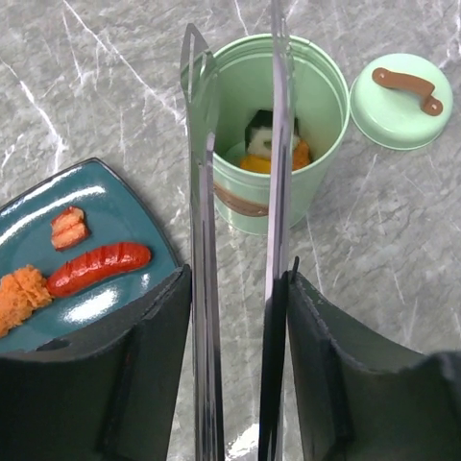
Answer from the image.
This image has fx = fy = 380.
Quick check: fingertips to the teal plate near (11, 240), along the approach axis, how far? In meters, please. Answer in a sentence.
Depth-wise, along the approach, the teal plate near (11, 240) lies in front of the fingers by 0.137 meters.
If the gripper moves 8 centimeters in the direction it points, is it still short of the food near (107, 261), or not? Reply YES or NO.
YES
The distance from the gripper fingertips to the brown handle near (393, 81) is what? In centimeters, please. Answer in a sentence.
Measured from the fingertips, the brown handle near (393, 81) is 33.2 centimeters away.
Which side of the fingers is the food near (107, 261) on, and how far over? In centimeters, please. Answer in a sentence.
Laterally, the food near (107, 261) lies away from the gripper tips by 12.7 centimeters to the left.
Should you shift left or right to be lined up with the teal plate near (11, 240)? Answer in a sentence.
Aligning the TCP with the teal plate near (11, 240) requires a shift to the left.
